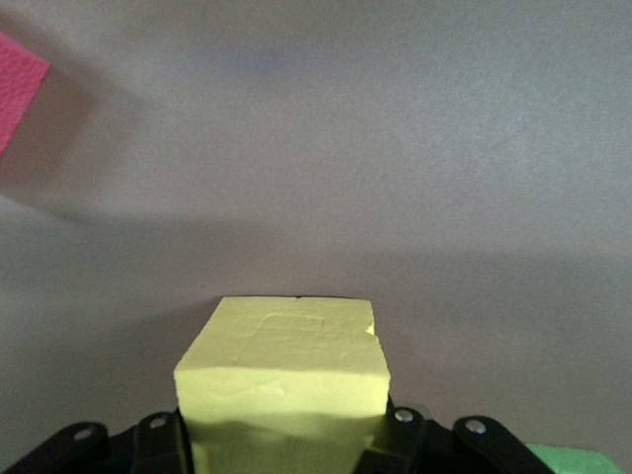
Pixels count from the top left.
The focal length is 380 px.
How far from the camera would you say point (105, 15) is? (Unit: millimetres) Roughly is fine. Digits only.
154
How far from the camera would you say the yellow foam cube at (286, 380) is? (Unit: millimetres) Roughly is fine. Digits only.
102
How far from the camera would you say point (159, 25) is? (Unit: millimetres) Roughly is fine. Digits only.
155
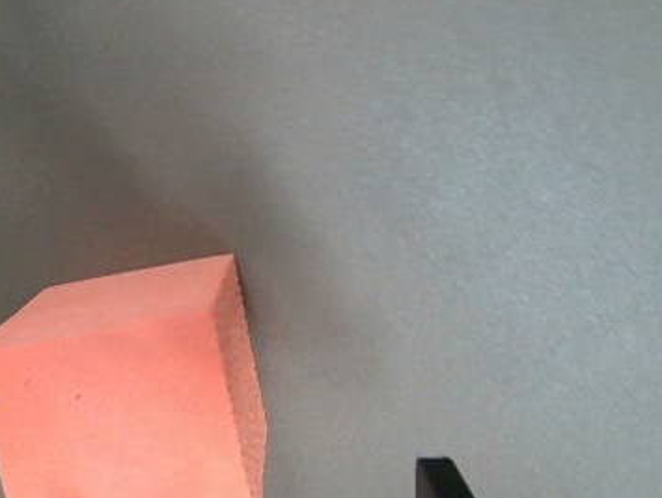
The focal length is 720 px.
How far from the camera would you say the orange block at (127, 437) is? (Unit: millimetres) Roughly is fine. Digits only.
172
How far from the camera would you say point (226, 400) is? (Unit: millimetres) Roughly is fine. Digits only.
172
How far from the camera would you say point (385, 185) is? (Unit: millimetres) Roughly is fine. Digits only.
222
